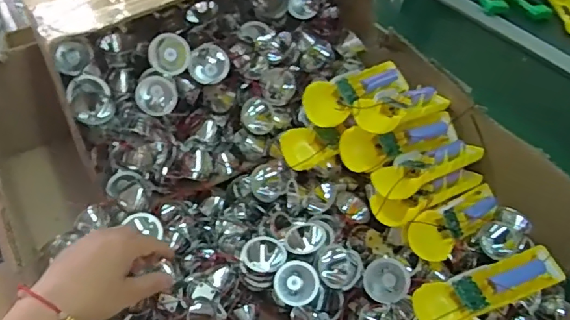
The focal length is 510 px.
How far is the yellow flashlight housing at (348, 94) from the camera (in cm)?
60.6
